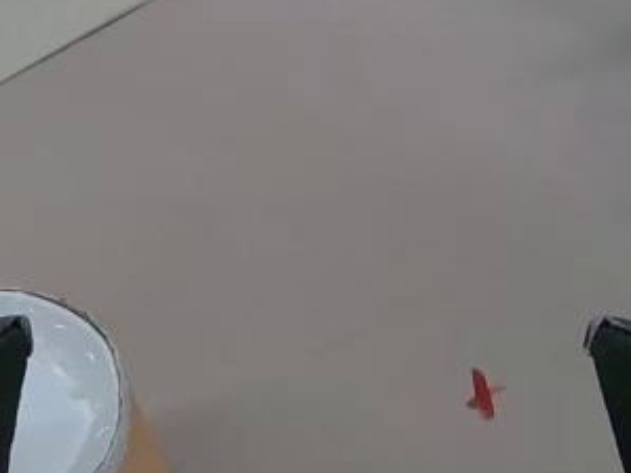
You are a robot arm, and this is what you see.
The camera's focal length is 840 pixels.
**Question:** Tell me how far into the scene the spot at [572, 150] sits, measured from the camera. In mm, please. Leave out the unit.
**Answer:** 311

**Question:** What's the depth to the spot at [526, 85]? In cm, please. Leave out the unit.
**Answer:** 33.7

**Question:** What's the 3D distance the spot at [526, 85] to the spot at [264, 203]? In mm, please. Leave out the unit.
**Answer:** 123

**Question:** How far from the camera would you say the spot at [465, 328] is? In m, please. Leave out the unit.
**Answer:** 0.248

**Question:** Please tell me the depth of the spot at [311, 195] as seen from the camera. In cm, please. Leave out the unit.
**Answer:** 28.6

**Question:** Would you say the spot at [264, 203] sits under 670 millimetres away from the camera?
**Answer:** Yes

